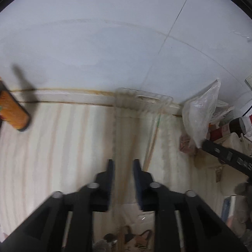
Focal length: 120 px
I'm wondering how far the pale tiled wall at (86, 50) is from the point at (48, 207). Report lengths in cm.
~24.4 centimeters
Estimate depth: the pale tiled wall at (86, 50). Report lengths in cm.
~18.8 centimeters
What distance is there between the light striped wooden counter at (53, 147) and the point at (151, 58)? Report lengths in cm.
~31.7 centimeters
